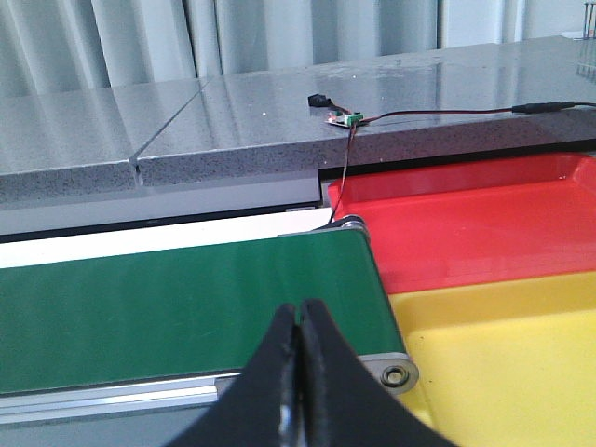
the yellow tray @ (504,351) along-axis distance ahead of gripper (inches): 7.4
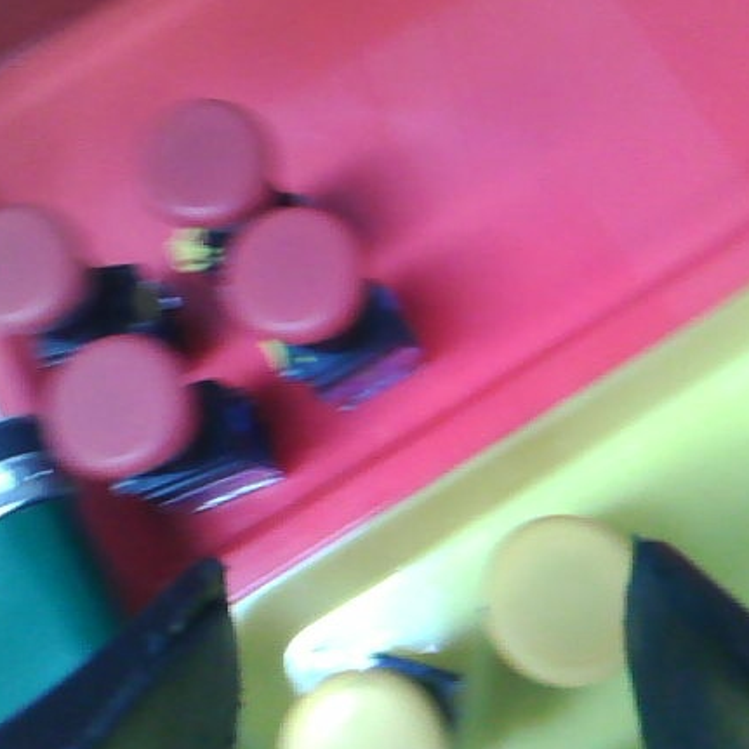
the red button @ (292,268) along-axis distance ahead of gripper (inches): 4.7
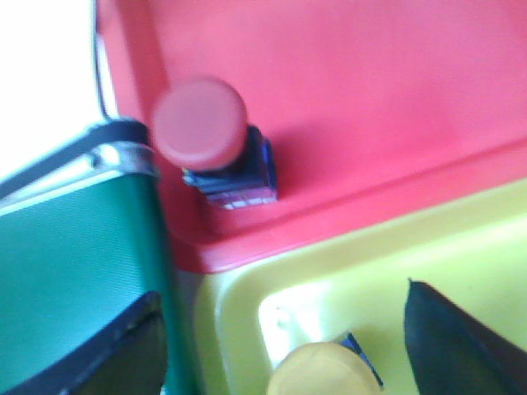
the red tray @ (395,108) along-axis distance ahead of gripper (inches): 5.9
